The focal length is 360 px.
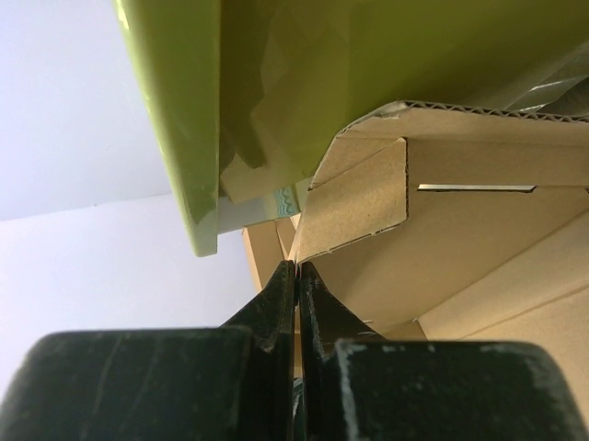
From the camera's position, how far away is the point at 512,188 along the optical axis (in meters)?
0.139

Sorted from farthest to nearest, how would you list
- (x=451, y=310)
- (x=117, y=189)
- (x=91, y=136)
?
1. (x=117, y=189)
2. (x=91, y=136)
3. (x=451, y=310)

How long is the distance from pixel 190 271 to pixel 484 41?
2.709 feet

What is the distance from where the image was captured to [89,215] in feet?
2.810

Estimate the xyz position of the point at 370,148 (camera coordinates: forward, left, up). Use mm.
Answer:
(111, -21, 24)

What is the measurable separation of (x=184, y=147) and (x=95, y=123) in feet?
2.229

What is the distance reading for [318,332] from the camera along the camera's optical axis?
7.7 centimetres

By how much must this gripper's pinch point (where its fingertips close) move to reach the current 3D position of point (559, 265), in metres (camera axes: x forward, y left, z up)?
(0.029, -0.129, -0.002)

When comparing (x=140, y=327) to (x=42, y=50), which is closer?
(x=42, y=50)

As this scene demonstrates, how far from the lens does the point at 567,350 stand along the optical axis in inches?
7.20

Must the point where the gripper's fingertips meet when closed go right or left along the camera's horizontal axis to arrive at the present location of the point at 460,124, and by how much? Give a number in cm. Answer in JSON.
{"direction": "right", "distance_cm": 4.8}

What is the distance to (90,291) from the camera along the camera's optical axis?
0.787 metres

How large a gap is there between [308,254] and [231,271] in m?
0.761

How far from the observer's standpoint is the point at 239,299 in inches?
32.98

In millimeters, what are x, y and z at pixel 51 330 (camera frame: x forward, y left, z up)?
(742, 520, -217)

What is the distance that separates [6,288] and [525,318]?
0.939 m

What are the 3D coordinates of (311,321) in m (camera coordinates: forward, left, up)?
(0.085, -0.002, -0.022)

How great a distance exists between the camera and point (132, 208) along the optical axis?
2.901ft

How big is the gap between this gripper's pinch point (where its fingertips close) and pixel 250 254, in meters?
0.499

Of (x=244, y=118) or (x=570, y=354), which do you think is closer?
(x=244, y=118)

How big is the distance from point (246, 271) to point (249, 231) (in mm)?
258

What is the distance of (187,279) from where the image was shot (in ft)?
2.740

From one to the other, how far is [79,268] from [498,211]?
2.879ft

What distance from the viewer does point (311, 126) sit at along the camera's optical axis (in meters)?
0.104

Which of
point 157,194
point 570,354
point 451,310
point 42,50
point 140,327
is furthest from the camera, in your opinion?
point 157,194

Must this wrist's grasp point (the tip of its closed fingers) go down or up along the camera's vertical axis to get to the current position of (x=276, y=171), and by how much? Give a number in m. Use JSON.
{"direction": "up", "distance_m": 0.037}

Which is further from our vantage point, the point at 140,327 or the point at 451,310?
the point at 140,327
